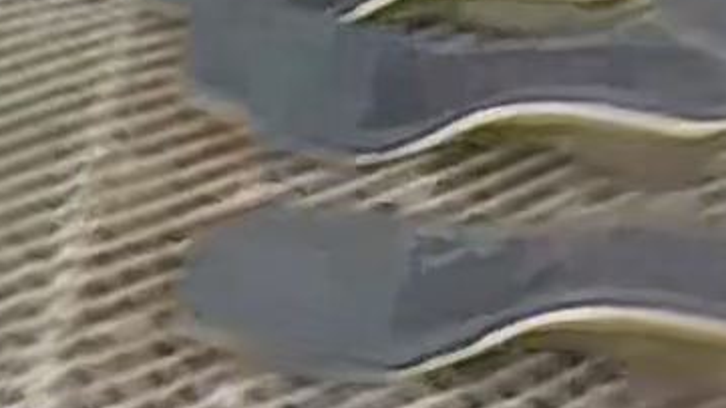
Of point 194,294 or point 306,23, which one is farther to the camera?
point 306,23

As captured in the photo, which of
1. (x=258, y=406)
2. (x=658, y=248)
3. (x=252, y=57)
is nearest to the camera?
(x=258, y=406)

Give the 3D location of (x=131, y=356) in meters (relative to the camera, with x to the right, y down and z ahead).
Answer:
(-0.081, 0.054, 0.541)

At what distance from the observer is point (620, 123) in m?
0.633

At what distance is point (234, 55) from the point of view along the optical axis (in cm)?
66.5

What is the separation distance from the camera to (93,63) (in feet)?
2.204

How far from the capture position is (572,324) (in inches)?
21.35

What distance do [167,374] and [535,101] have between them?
206 mm

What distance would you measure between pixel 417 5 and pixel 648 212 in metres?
0.157

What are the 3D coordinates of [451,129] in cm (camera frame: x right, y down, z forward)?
(3.7, -3.1, 63.6)

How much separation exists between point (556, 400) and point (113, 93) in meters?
0.246

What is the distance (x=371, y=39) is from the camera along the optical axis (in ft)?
2.217

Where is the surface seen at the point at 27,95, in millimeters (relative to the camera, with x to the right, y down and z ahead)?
(-142, -46, 661)

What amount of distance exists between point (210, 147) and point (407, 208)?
84mm

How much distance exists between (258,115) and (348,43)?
65 mm

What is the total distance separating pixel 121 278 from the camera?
57.4 centimetres

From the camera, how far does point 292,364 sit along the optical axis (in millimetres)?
540

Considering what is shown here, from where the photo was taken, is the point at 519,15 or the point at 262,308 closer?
the point at 262,308

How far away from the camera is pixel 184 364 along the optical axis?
540 millimetres

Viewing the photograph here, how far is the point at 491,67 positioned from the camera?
661 mm

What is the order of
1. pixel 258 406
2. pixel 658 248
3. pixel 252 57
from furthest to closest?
pixel 252 57
pixel 658 248
pixel 258 406

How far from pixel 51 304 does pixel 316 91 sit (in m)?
0.155

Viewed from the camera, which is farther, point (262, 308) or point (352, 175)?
point (352, 175)
